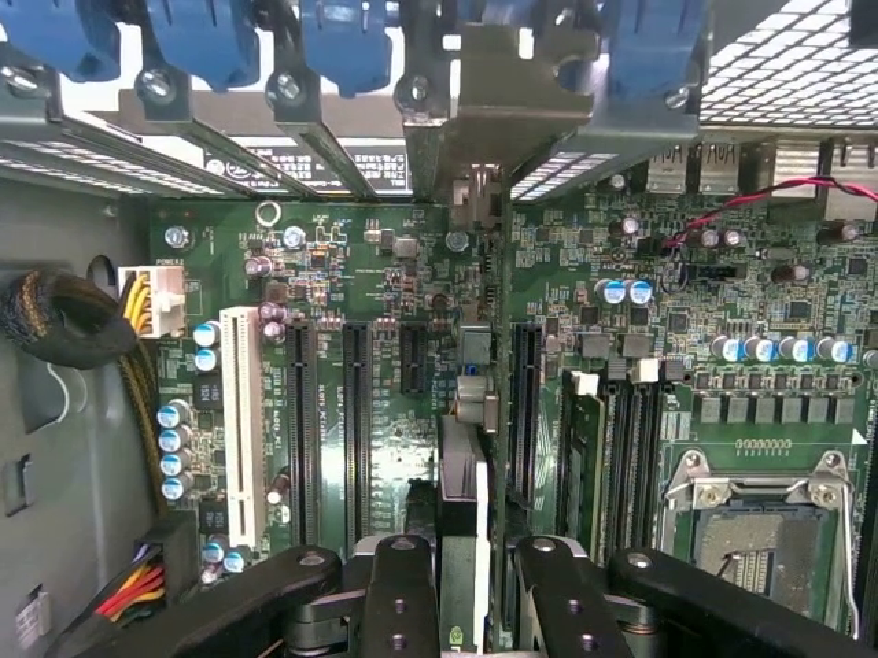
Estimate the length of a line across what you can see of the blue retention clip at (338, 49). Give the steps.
Physical span ≈ 1.2 cm
Edges: (303, 49), (391, 49)
Span in the image = 391 − 303 = 88 px
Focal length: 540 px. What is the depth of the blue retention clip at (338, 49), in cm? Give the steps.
Distance = focal length × physical span / span in the image = 540 × 1.2 / 88 = 7.4 cm
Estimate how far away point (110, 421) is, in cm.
18.2
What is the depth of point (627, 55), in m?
0.074
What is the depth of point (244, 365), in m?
0.187
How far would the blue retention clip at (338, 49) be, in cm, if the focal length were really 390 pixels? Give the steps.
Distance = focal length × physical span / span in the image = 390 × 1.2 / 88 = 5.3 cm
